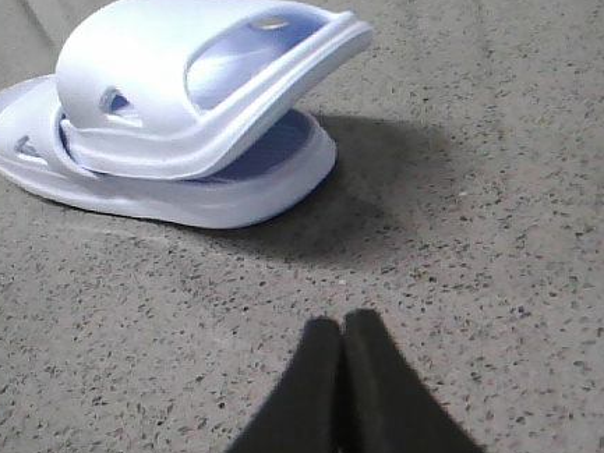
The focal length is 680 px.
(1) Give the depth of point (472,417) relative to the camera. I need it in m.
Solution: roughly 0.203 metres
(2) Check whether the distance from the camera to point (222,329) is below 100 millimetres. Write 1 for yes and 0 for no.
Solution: 0
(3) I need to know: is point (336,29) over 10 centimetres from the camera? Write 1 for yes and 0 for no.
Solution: 1
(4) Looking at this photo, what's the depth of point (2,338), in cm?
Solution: roughly 31.2 centimetres
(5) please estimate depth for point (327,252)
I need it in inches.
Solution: roughly 11.1 inches
